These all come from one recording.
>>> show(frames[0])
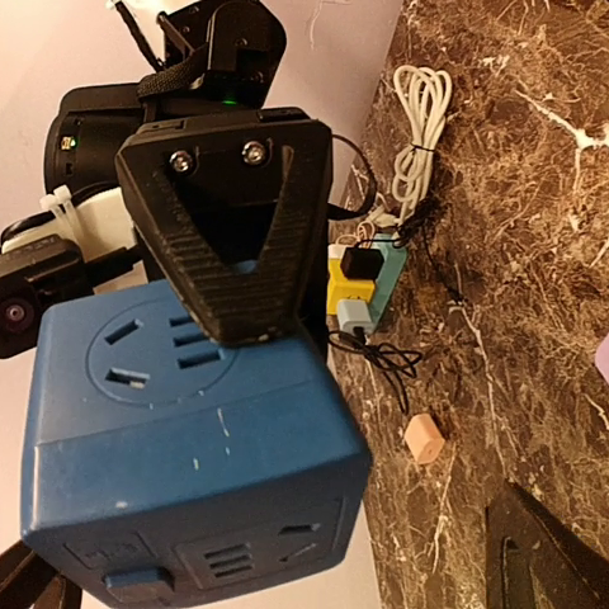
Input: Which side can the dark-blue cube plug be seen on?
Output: left
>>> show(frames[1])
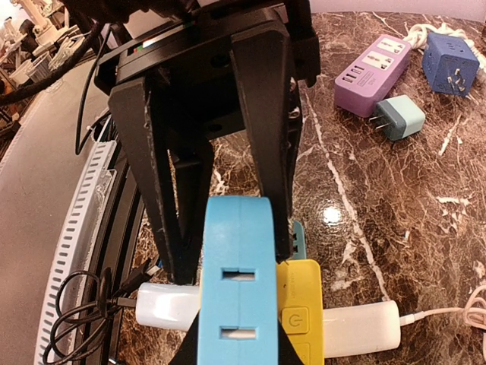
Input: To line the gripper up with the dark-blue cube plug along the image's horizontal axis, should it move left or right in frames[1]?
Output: right
